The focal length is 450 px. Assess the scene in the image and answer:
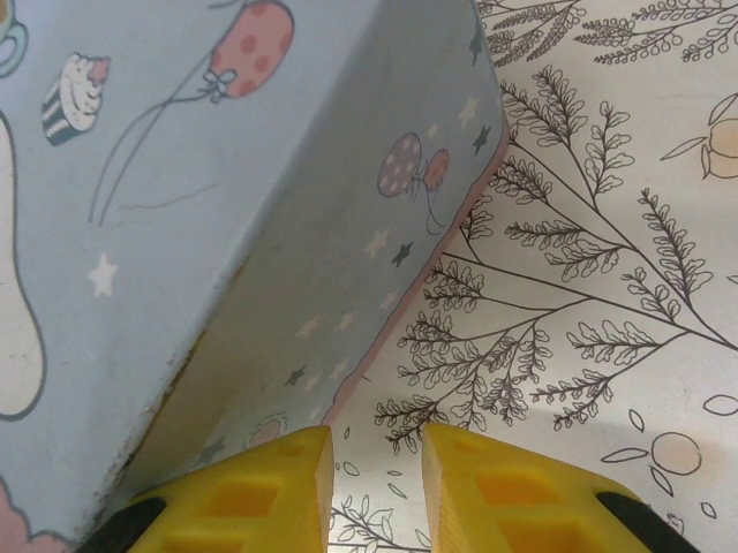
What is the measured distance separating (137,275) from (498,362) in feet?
0.276

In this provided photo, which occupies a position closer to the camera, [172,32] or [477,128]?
[172,32]

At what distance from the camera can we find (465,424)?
11.3cm

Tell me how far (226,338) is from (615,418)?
87 mm

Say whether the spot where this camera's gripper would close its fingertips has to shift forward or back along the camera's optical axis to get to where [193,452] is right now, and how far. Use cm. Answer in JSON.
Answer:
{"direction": "back", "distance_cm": 2.1}

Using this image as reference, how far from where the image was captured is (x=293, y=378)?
89 millimetres

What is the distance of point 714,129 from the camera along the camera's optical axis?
99mm

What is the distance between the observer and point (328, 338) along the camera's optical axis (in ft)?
0.299

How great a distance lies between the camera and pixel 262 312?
0.217 ft

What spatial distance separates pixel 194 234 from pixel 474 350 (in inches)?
3.12

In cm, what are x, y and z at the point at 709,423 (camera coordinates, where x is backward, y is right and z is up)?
(-9.4, 7.1, -3.1)

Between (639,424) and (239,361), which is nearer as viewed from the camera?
(239,361)

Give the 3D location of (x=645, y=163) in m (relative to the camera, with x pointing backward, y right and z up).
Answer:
(-0.104, 0.064, 0.026)

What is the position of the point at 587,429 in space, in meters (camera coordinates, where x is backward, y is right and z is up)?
(-0.102, 0.049, -0.035)

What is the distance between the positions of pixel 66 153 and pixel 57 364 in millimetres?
33

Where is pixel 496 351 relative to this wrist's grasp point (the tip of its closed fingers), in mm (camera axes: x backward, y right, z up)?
(-19, 30, 17)

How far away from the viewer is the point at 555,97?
114 mm

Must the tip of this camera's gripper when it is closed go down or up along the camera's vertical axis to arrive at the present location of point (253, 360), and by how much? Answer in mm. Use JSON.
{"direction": "up", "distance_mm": 22}

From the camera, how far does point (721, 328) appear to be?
0.095m

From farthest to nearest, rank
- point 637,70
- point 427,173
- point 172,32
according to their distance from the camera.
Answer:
point 637,70 > point 427,173 > point 172,32

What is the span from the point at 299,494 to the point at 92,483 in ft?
0.092

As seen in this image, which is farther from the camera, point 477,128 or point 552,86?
point 552,86

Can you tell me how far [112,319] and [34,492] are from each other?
0.097 feet

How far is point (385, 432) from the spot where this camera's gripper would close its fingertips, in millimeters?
29

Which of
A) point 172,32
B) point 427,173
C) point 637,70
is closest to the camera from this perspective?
point 172,32

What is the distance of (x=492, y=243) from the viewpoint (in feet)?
0.380

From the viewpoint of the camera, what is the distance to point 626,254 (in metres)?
0.103
